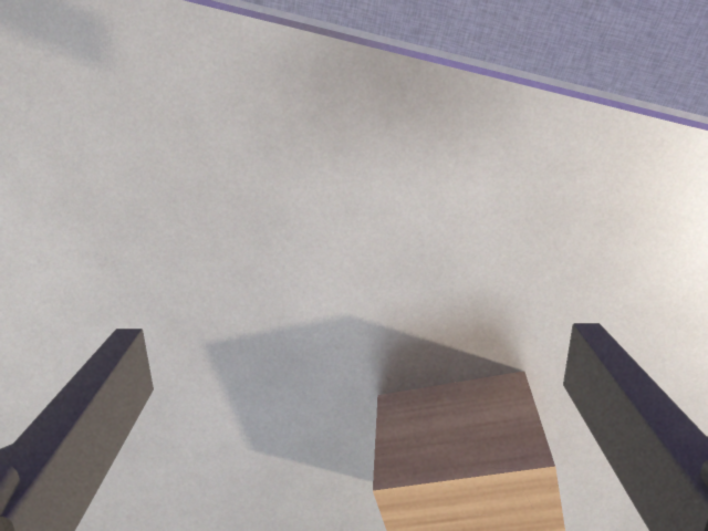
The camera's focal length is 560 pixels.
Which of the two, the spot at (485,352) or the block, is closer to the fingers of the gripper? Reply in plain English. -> It's the block.
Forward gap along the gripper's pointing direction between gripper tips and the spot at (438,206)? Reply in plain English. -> 0.099 m forward.
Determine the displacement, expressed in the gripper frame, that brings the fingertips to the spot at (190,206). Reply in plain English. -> 0.064 m to the left, 0.001 m up and 0.106 m forward, relative to the hand.
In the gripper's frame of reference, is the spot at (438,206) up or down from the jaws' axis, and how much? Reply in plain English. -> Looks like 0.003 m up.
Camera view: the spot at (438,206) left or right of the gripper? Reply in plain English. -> Pretty sure it's right.
